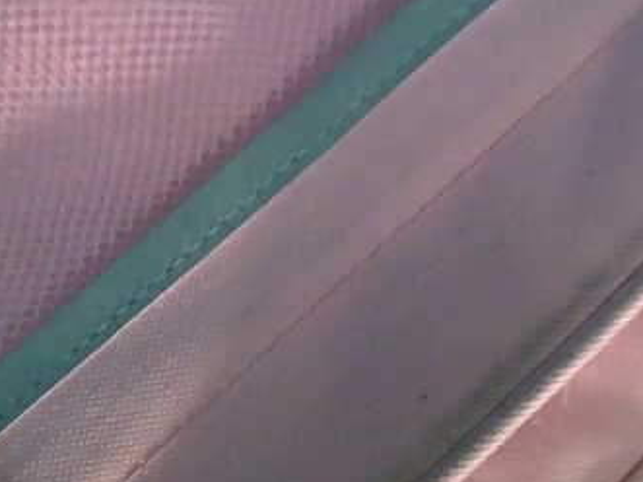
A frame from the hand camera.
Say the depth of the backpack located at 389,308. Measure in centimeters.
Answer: Roughly 11.7 centimeters from the viewpoint.
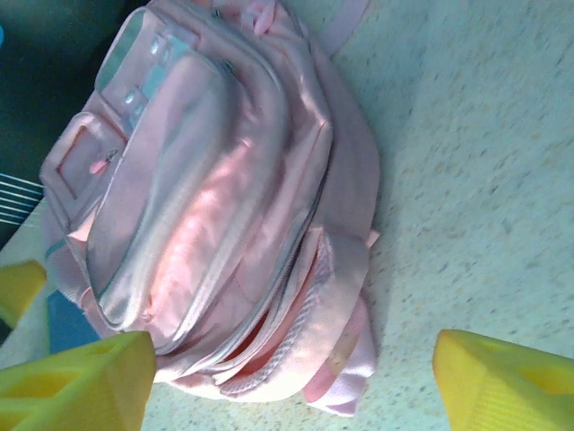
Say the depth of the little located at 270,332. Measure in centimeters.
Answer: Roughly 21.0 centimeters from the viewpoint.
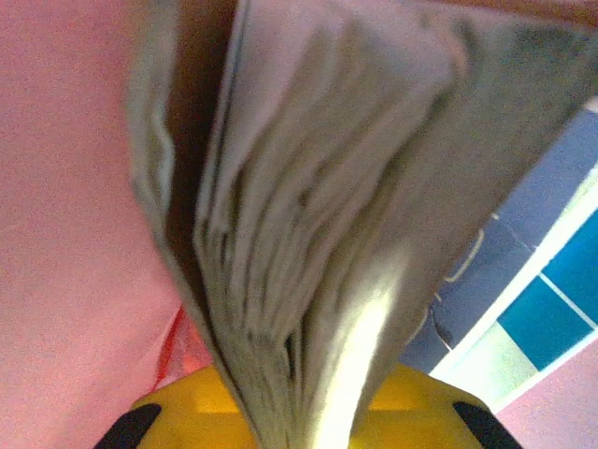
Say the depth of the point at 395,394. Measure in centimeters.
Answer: Roughly 6.9 centimeters from the viewpoint.
